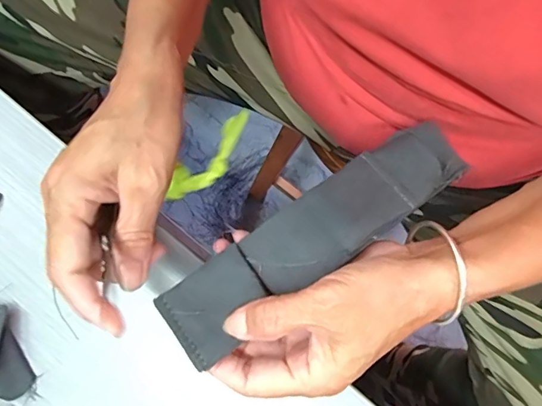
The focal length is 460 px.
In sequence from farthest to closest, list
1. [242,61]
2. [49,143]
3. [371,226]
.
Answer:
[242,61], [49,143], [371,226]

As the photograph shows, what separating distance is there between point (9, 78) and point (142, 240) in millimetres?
362

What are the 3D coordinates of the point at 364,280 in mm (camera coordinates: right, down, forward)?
(46, 38, 224)

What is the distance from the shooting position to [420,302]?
222 millimetres

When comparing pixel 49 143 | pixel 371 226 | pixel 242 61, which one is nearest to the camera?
pixel 371 226

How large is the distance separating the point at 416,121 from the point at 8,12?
36.2cm

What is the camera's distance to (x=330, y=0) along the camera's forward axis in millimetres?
260

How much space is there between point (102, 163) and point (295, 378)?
0.144m

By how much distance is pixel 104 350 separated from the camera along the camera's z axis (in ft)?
1.041

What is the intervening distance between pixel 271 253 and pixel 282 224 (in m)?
0.018

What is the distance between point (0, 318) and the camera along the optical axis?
295 mm

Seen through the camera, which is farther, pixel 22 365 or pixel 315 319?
pixel 22 365

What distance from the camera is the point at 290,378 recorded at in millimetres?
234

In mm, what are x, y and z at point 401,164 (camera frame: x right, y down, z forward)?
(78, -23, 274)

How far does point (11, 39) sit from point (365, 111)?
32.9 cm

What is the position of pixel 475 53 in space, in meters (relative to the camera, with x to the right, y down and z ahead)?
(0.100, -0.073, 0.223)

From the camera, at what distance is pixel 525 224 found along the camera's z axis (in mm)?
255

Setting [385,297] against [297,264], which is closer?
[385,297]

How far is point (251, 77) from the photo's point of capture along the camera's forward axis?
16.81 inches

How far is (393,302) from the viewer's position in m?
0.220

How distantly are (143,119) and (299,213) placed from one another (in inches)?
3.86

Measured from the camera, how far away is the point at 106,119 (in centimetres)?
22.7
